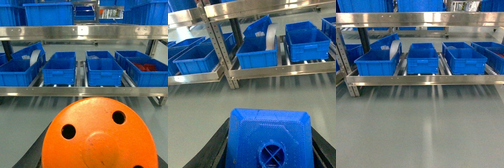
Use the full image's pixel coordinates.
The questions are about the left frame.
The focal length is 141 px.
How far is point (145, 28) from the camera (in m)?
1.016
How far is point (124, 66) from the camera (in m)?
1.755
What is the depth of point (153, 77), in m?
1.300
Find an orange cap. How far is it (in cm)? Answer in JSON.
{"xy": [100, 135], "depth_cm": 7.2}
